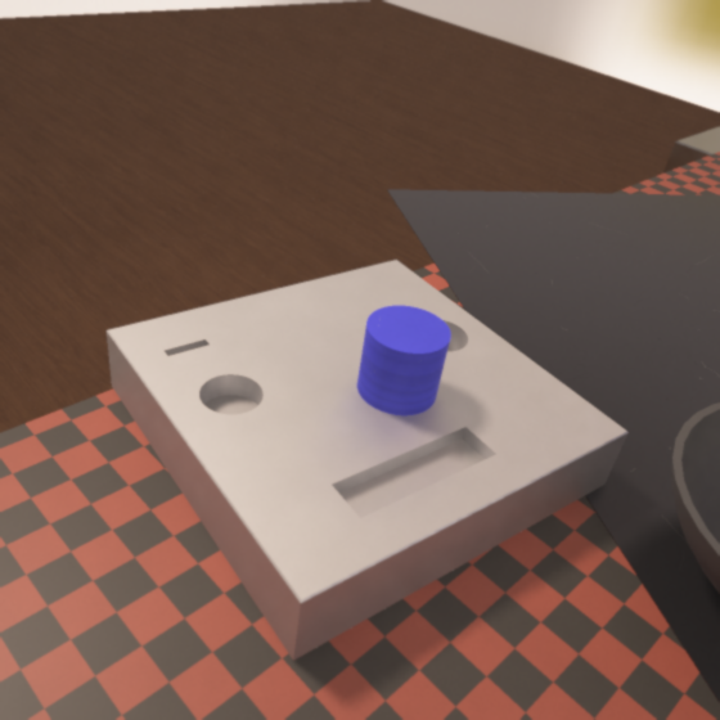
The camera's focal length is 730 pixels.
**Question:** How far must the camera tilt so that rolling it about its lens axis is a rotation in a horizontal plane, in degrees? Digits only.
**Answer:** 54

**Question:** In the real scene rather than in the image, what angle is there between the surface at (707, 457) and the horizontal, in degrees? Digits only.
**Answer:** 55

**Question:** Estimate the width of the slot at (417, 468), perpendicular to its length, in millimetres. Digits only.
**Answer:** 16

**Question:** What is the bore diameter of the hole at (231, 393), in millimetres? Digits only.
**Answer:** 23

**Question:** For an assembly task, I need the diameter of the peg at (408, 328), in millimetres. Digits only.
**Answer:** 31

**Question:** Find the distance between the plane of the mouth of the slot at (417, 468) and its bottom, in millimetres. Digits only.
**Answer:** 6

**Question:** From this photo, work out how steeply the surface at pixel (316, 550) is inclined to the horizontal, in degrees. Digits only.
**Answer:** 0

